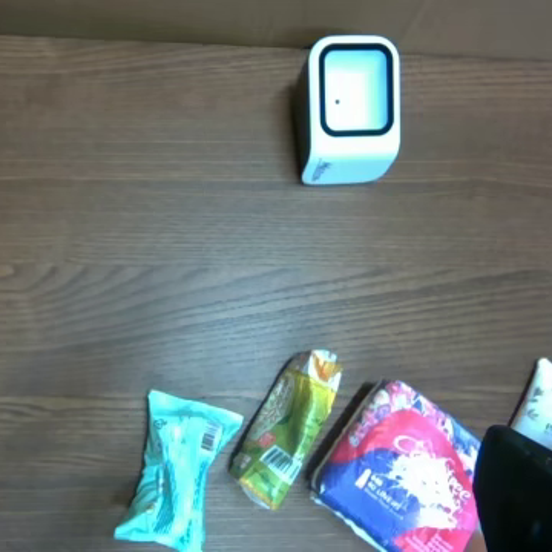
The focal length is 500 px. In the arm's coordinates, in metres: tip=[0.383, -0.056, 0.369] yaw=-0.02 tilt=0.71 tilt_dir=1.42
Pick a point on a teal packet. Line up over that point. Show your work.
Teal packet: pixel (193, 428)
Going straight down, the gripper lands at: (157, 412)
Error right in the picture ≈ 0.032 m
Error up in the picture ≈ -0.013 m
Picture right, in the arm's axes = (cos(yaw), sin(yaw)) = (cos(-0.02), sin(-0.02)) = (1.000, -0.020)
Picture up, in the arm's axes = (-sin(yaw), cos(yaw)) = (0.020, 1.000)
Move = error right × picture right + error up × picture up = 0.032 × (1.000, -0.020) + (-0.013) × (0.020, 1.000) = (0.032, -0.014) m
Goal = tip + move = (0.383, -0.056) + (0.032, -0.014) = (0.415, -0.070) m
Distance to move = √(0.032² + (-0.014)²) = 0.035 m
Already lined up (within 0.02 m)? 0.035 ≥ 0.02, so no
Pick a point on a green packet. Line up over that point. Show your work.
Green packet: pixel (296, 408)
Going straight down, the gripper lands at: (157, 412)
Error right in the picture ≈ 0.117 m
Error up in the picture ≈ 0.005 m
Picture right, in the arm's axes = (cos(yaw), sin(yaw)) = (cos(-0.02), sin(-0.02)) = (1.000, -0.020)
Picture up, in the arm's axes = (-sin(yaw), cos(yaw)) = (0.020, 1.000)
Move = error right × picture right + error up × picture up = 0.117 × (1.000, -0.020) + 0.005 × (0.020, 1.000) = (0.117, 0.003) m
Goal = tip + move = (0.383, -0.056) + (0.117, 0.003) = (0.500, -0.053) m
Distance to move = √(0.117² + 0.003²) = 0.117 m
Already lined up (within 0.02 m)? 0.117 ≥ 0.02, so no
